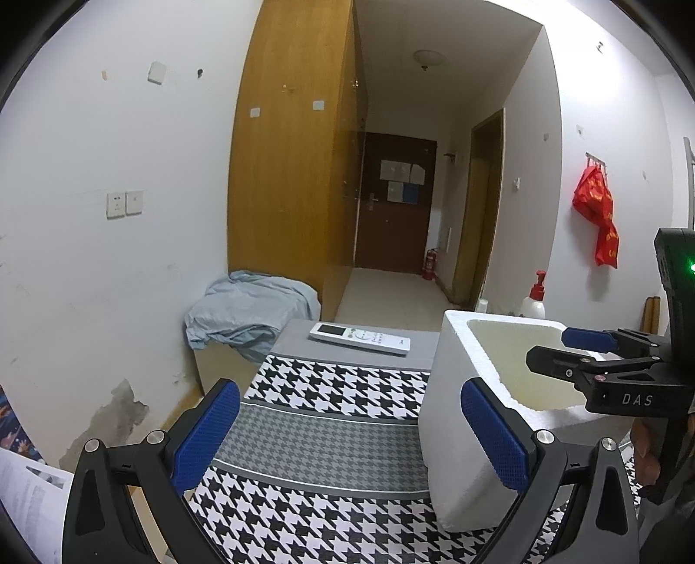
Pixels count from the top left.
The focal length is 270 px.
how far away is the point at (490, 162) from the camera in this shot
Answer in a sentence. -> The scene depth at the point at (490, 162) is 7.2 feet.
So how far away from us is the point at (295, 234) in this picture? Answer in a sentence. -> The point at (295, 234) sits 4.6 feet from the camera.
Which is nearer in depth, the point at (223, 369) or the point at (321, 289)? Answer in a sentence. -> Of the point at (223, 369) and the point at (321, 289), the camera is closer to the point at (223, 369).
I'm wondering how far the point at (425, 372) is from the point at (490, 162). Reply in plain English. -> Straight-line distance, the point at (490, 162) to the point at (425, 372): 8.8 feet.
